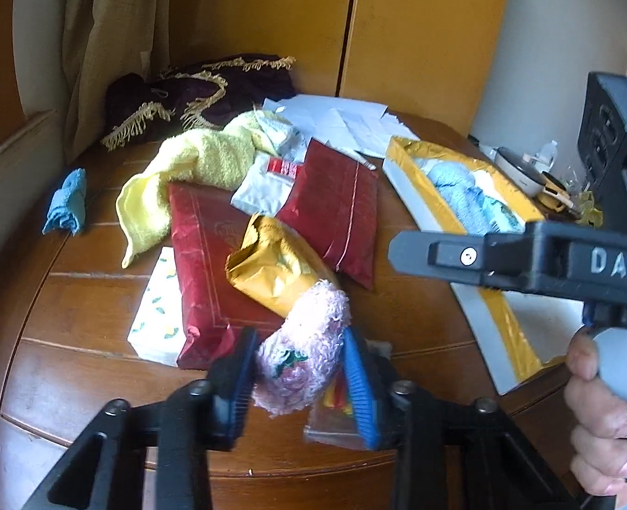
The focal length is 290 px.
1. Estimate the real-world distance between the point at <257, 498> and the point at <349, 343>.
9.0 cm
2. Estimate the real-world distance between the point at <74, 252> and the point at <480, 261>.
27.6 cm
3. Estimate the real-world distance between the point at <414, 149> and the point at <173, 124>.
33.9 cm
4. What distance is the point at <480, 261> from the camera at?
8.6 cm
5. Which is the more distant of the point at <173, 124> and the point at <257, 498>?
the point at <173, 124>
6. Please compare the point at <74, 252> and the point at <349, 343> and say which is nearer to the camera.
the point at <349, 343>
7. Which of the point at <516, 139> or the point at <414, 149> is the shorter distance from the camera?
the point at <414, 149>
